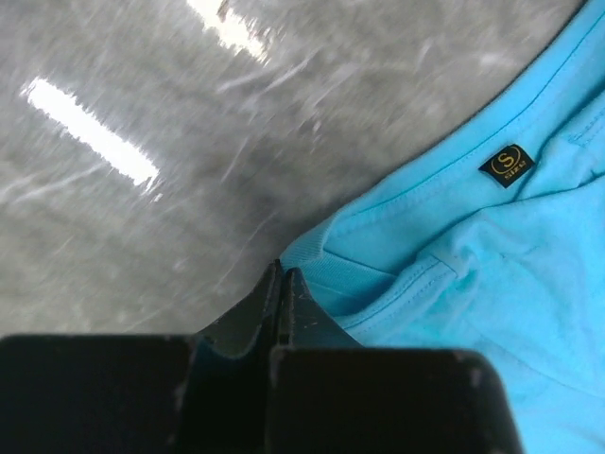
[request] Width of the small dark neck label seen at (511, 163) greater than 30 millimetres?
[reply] no
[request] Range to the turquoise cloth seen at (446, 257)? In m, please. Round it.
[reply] ~0.16 metres
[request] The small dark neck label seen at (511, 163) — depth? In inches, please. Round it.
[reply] ~6 inches
